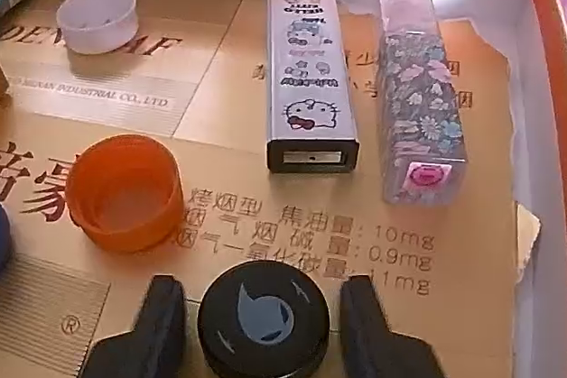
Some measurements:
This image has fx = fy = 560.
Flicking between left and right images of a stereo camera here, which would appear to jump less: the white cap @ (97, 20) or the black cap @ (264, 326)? the white cap
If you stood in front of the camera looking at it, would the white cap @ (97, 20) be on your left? no
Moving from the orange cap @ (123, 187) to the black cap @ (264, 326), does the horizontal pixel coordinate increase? yes
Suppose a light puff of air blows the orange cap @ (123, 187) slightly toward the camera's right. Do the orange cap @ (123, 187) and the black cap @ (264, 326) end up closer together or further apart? closer together
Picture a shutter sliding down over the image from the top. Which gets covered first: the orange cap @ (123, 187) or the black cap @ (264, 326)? the orange cap
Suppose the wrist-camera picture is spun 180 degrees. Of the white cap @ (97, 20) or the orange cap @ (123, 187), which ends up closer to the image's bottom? the white cap
